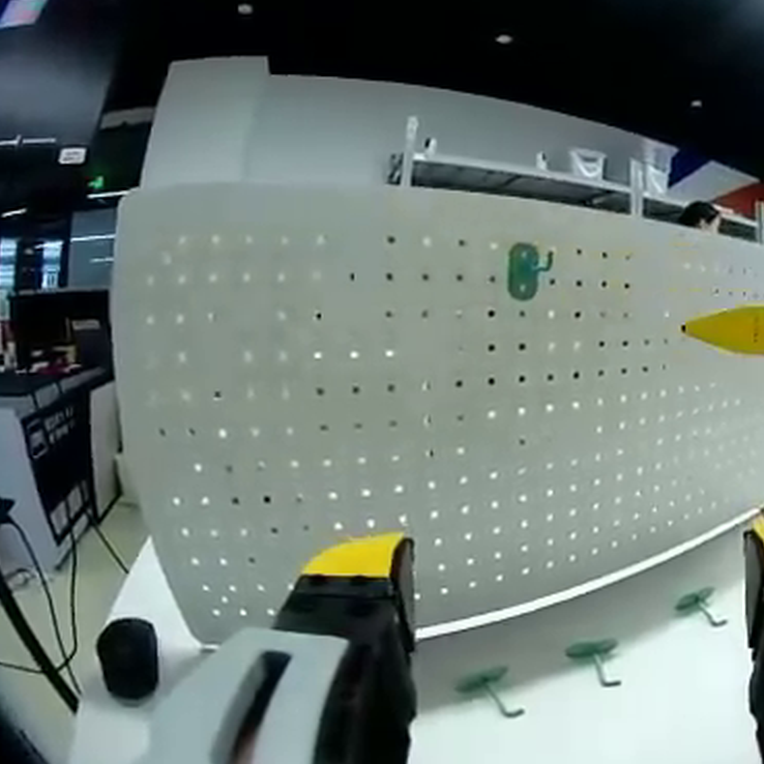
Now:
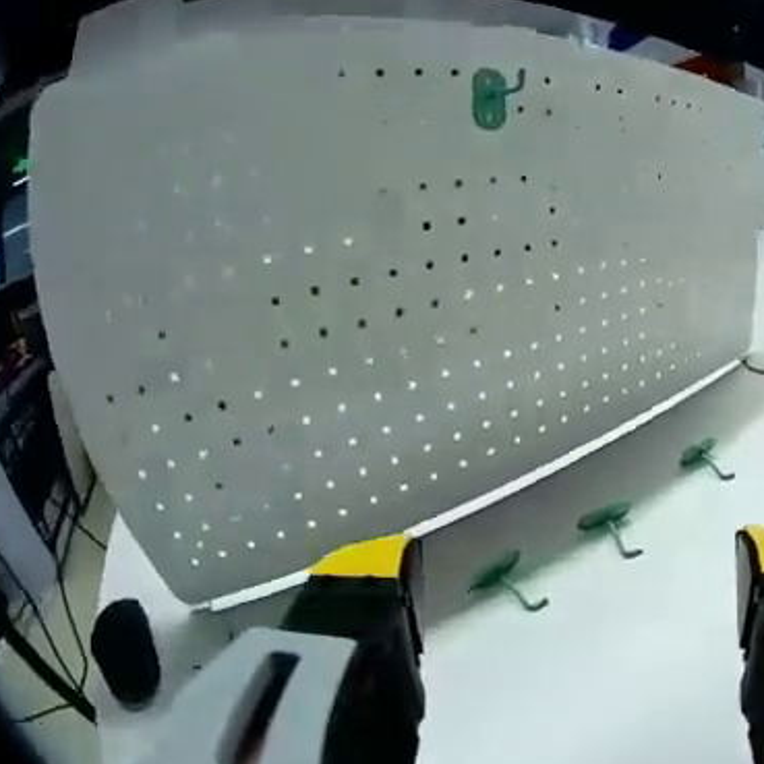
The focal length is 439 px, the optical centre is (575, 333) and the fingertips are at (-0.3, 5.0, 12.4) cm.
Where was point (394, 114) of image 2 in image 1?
[438, 272]
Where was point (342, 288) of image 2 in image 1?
[379, 392]
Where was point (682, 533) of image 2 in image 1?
[666, 668]
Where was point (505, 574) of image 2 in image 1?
[491, 683]
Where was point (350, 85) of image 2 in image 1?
[402, 245]
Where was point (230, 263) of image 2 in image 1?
[285, 350]
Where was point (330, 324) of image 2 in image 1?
[365, 420]
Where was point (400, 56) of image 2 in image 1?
[447, 227]
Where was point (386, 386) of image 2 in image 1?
[408, 481]
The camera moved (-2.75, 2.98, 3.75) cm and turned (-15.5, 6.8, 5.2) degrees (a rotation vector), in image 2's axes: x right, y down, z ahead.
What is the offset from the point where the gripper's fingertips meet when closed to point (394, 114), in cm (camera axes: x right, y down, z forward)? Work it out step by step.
Match in image 1: (438, 272)
Lens distortion: too large to triangulate
Depth ≈ 22.8 cm
Right of the camera ≈ -11.1 cm
Down from the camera ≈ -13.4 cm
From the fingertips = (right, down, depth) - fingertips = (-11.1, -13.4, 22.8) - (-0.3, 5.0, 12.4) = (-10.8, -18.4, 10.4) cm
If I closed now, would that point be between the fingertips? no
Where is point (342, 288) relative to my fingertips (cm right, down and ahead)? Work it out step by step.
Match in image 1: (379, 392)
Lens distortion: too large to triangulate
Depth ≈ 23.6 cm
Right of the camera ≈ -14.0 cm
Down from the camera ≈ -2.7 cm
From the fingertips = (right, down, depth) - fingertips = (-14.0, -2.7, 23.6) - (-0.3, 5.0, 12.4) = (-13.7, -7.7, 11.2) cm
If I closed now, would that point be between the fingertips? no
